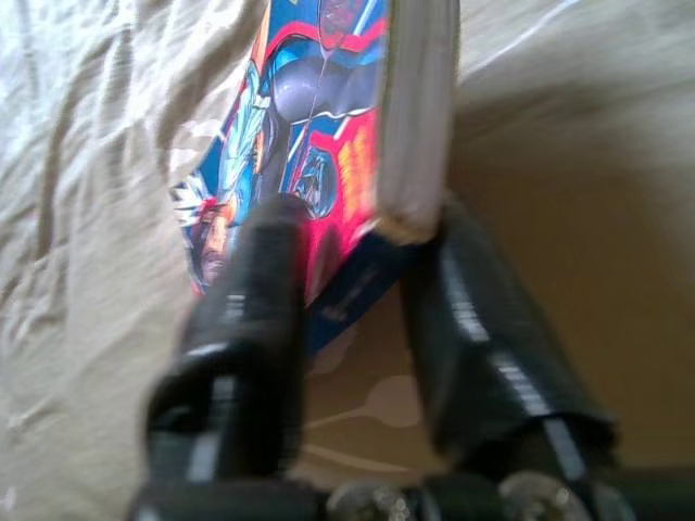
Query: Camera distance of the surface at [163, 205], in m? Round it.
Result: 0.28 m
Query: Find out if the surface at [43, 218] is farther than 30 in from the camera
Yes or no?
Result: no
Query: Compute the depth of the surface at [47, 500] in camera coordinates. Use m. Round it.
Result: 0.32 m
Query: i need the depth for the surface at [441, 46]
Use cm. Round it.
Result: 7 cm
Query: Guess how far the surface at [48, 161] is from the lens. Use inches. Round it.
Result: 15 in
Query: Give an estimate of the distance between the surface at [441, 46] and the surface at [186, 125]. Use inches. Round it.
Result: 9 in
